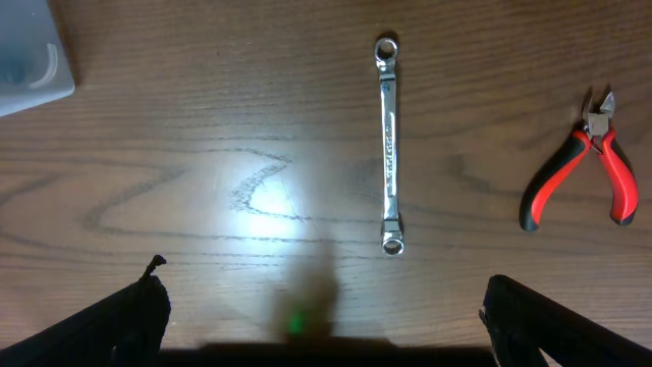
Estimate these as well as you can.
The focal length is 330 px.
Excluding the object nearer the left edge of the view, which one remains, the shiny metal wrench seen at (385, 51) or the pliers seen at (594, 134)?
the pliers
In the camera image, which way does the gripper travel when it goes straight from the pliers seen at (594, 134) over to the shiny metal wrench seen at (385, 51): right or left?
left
